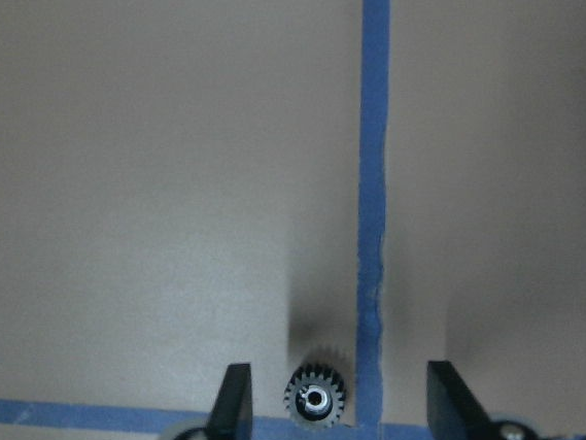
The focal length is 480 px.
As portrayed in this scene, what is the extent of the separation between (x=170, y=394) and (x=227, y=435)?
0.08 meters

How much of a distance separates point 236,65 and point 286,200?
2.17 inches

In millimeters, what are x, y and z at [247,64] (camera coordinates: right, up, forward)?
(-17, 59, 182)

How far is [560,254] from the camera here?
0.17m

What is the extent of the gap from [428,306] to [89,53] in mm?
165

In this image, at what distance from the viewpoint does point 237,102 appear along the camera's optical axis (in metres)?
0.18

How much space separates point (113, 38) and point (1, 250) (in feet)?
0.32

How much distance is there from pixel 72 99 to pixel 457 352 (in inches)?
7.00

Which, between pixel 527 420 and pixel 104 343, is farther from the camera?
pixel 104 343

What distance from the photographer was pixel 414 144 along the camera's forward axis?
0.17 m

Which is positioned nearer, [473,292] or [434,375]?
[434,375]

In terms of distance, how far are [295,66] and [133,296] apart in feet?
0.36

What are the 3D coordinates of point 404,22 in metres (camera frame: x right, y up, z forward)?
(0.040, 0.072, 0.172)

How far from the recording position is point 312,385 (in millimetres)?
172

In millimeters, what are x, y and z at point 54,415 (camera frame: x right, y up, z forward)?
(-97, -80, 197)

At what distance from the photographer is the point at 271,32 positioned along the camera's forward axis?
18.0 centimetres

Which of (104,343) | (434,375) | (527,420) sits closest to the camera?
(434,375)

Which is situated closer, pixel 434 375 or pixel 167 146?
pixel 434 375

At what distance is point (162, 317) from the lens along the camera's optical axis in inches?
7.44

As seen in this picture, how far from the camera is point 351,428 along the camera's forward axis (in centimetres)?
17.7

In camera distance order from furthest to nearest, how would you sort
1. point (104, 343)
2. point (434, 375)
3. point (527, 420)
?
point (104, 343) > point (527, 420) > point (434, 375)

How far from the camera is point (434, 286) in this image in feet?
0.56

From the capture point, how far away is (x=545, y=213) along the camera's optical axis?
166mm
